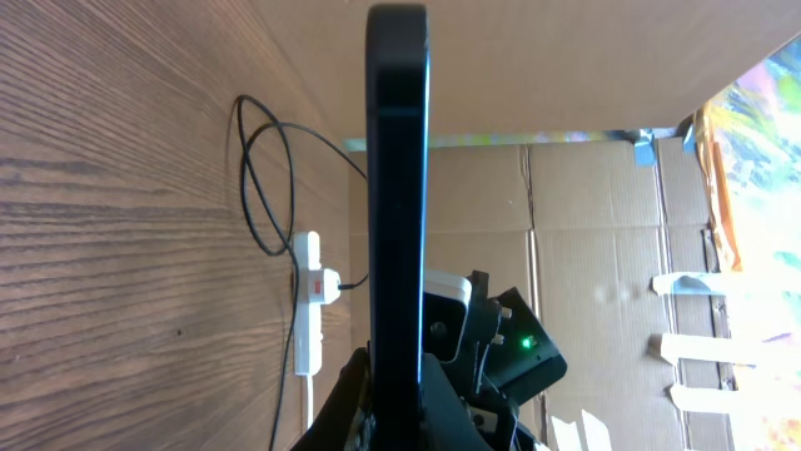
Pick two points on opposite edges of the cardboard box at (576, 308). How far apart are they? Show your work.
True span ≈ 61.7 cm
Edge pixels: (568, 144), (581, 410)
Apparent span = √((581 - 568)² + (410 - 144)²) = 266 px
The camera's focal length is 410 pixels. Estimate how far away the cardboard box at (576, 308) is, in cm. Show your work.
Distance = focal length · true span / apparent span = 410 · 61.7 / 266 = 95.1 cm
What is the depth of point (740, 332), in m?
0.895
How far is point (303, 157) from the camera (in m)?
0.655
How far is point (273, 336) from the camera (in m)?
0.505
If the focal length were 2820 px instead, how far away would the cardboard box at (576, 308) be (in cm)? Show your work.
Distance = focal length · true span / apparent span = 2820 · 61.7 / 266 = 654.1 cm
